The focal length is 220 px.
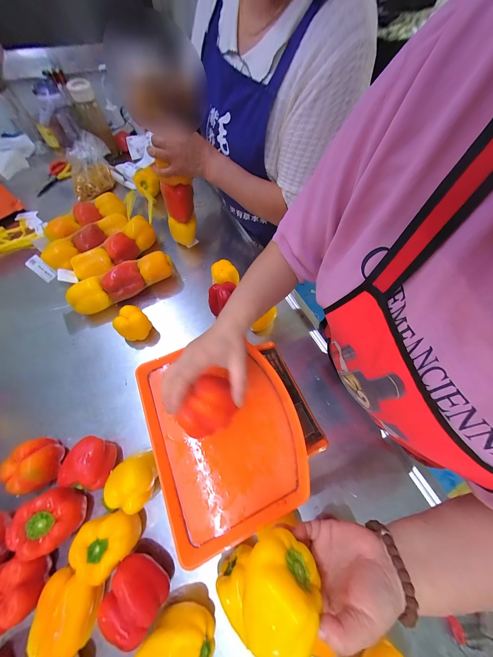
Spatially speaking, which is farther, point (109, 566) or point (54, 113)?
point (54, 113)

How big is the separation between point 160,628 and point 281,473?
27.1cm

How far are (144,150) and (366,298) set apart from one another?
1.174 meters

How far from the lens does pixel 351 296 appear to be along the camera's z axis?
0.252m

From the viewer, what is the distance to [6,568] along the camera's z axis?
317mm

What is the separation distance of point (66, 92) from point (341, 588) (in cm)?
158.9

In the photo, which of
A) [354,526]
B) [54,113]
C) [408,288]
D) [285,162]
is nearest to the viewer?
[408,288]

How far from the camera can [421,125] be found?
161mm

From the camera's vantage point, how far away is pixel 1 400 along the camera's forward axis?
62.7 centimetres

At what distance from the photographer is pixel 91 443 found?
38.6 cm

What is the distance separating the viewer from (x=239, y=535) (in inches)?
11.28

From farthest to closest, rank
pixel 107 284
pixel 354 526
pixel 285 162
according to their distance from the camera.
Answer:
1. pixel 107 284
2. pixel 285 162
3. pixel 354 526

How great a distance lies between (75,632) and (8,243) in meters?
0.943

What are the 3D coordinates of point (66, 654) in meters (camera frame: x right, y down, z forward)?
(-0.232, 0.420, 0.280)

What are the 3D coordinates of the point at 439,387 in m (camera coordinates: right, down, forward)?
(0.178, 0.054, 0.201)

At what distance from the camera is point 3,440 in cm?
60.2

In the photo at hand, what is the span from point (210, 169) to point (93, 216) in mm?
444

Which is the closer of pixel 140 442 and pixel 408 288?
pixel 408 288

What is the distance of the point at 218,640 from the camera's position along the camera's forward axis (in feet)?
1.090

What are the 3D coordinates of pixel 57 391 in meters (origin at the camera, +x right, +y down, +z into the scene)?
(-0.432, 0.144, 0.495)

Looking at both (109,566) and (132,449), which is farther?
(132,449)

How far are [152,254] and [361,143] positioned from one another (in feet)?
1.709

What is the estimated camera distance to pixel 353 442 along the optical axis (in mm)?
591
